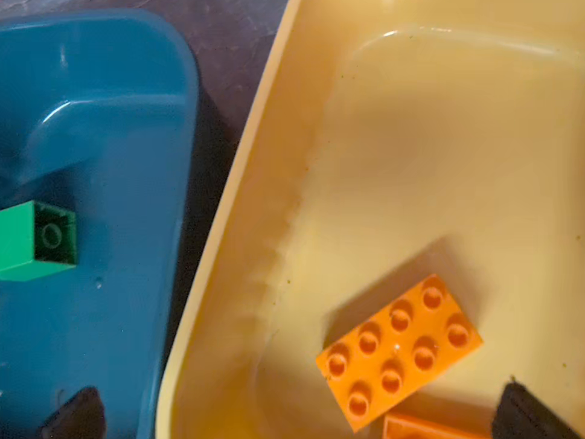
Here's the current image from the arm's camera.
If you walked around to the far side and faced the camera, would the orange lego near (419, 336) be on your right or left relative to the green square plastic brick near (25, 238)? left
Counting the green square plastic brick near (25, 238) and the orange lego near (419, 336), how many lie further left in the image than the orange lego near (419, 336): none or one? one
